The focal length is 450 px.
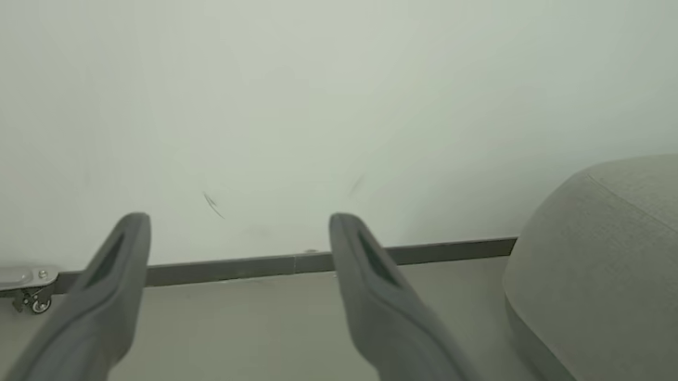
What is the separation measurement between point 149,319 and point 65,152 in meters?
0.343

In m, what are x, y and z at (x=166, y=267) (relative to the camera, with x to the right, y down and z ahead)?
(-0.347, 0.158, 0.870)

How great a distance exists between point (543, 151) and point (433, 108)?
275 millimetres

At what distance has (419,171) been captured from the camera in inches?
36.91

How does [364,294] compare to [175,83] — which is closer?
[364,294]

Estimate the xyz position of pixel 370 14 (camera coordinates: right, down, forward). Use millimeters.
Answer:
(50, -286, 754)

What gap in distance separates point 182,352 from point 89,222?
30.1 cm

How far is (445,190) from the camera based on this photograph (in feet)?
3.216

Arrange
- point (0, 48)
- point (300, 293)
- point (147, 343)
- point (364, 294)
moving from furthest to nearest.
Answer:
1. point (300, 293)
2. point (147, 343)
3. point (0, 48)
4. point (364, 294)

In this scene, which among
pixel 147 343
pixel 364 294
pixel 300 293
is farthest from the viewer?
pixel 300 293

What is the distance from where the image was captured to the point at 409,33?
789 mm

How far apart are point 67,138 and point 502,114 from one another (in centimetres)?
79.9

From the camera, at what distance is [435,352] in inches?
2.94

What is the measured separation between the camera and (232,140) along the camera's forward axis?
2.590ft

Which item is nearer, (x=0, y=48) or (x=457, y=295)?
(x=0, y=48)

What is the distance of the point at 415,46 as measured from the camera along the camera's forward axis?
2.636ft

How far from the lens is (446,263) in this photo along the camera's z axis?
3.493ft

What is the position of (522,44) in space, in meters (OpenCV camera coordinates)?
(0.318, -0.258, 0.860)

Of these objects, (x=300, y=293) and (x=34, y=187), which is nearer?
(x=34, y=187)

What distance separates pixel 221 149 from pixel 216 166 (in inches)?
1.33

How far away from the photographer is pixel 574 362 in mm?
666

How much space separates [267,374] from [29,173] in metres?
0.541

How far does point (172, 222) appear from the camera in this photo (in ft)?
2.728
